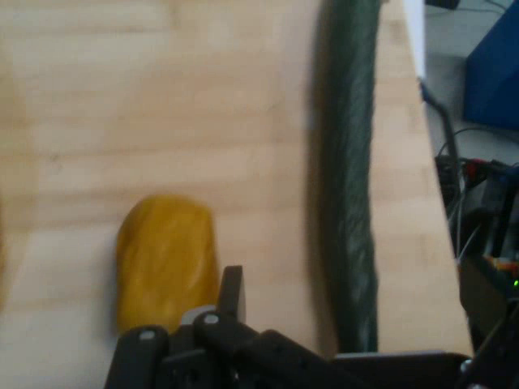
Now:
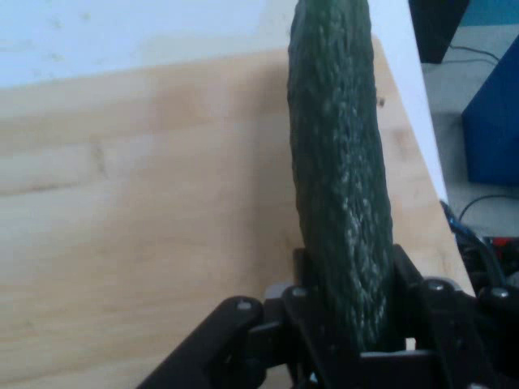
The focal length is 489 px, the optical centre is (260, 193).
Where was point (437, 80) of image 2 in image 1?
[450, 25]
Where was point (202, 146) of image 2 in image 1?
[249, 15]
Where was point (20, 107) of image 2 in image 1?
out of view
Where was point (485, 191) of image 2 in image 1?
[475, 131]
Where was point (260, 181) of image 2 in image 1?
[289, 46]
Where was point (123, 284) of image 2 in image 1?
[188, 102]
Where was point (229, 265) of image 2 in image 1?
[261, 100]
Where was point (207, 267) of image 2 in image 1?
[246, 99]
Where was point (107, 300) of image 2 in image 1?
[177, 111]
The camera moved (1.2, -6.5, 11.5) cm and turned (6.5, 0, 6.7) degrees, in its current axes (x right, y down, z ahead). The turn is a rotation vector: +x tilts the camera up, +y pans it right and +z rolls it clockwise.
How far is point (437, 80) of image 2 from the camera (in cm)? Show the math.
Same point in image 1: (450, 25)
Lens distortion: small
Corrected for the turn = (450, 25) rotated by (-6.5, 0, -6.7) degrees = (427, 65)
Parallax in y = 65 - 80 = -15 px
Pixels from centre = 65 - 193 = -128 px
Depth = (focal length × move down - pixels from centre × move ahead) / parallax = (489 × (-6.5) - (-128) × 11.5) / (-15) = (-3178.5 - (-1472)) / (-15) = -1706.5 / (-15) = 113.8 cm
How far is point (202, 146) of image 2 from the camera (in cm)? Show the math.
Same point in image 1: (249, 15)
Lens distortion: small
Corrected for the turn = (249, 15) rotated by (-6.5, 0, -6.7) degrees = (233, 78)
Parallax in y = 78 - 146 = -68 px
Pixels from centre = 78 - 193 = -115 px
Depth = (focal length × move down - pixels from centre × move ahead) / parallax = (489 × (-6.5) - (-115) × 11.5) / (-68) = (-3178.5 - (-1322.5)) / (-68) = -1856 / (-68) = 27.3 cm
